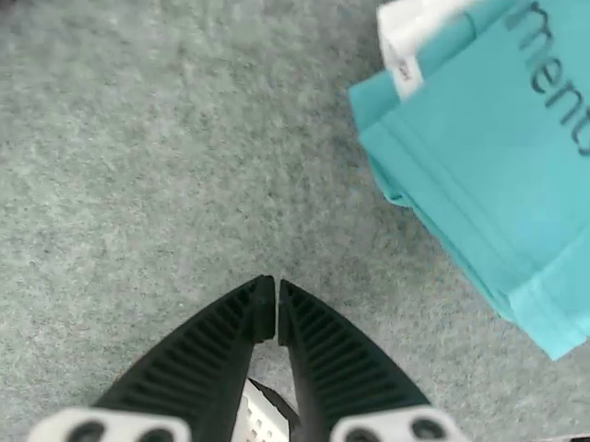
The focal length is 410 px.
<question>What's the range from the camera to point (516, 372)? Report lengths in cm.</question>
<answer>approximately 26.9 centimetres</answer>
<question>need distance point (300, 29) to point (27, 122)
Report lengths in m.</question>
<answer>approximately 0.145 metres</answer>
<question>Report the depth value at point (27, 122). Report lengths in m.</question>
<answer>approximately 0.211 metres</answer>
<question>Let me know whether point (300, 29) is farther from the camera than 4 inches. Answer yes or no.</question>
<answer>yes</answer>
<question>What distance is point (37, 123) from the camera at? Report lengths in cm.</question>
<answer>approximately 21.2 centimetres</answer>
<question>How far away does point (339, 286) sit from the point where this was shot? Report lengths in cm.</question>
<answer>approximately 24.5 centimetres</answer>
